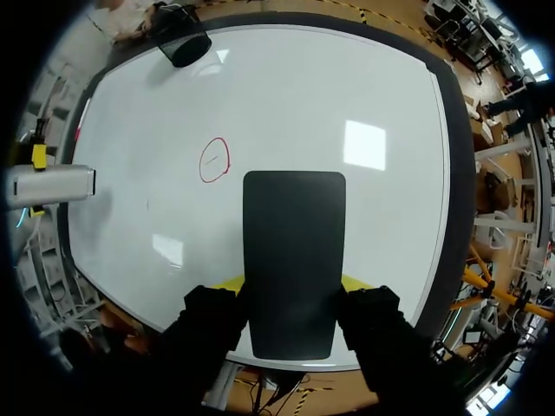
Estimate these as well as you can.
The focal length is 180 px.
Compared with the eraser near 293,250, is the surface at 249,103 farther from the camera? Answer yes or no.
Yes
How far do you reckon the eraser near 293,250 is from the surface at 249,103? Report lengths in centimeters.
About 20.6 cm
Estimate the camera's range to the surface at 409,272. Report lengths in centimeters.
About 20.9 cm
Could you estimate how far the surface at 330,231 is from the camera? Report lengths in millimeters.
About 85 mm
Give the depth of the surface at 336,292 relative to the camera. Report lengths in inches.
About 3.4 in
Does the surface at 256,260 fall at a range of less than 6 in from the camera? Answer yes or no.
Yes
